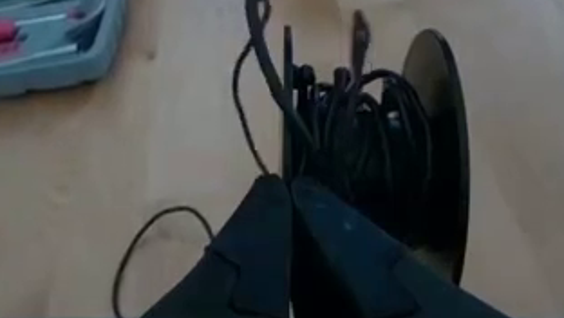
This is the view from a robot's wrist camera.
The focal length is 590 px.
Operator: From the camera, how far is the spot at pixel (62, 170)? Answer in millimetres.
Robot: It's about 335 millimetres away.
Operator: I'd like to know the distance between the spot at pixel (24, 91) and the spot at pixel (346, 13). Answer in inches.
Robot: Somewhere around 8.9 inches.
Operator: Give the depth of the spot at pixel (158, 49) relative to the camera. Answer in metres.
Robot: Looks like 0.407 metres.
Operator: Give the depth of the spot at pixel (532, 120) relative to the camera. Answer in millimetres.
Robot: The depth is 315 millimetres.
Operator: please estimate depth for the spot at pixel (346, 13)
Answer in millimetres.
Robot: About 407 millimetres from the camera.
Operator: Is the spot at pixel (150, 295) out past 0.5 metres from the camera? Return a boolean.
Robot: false
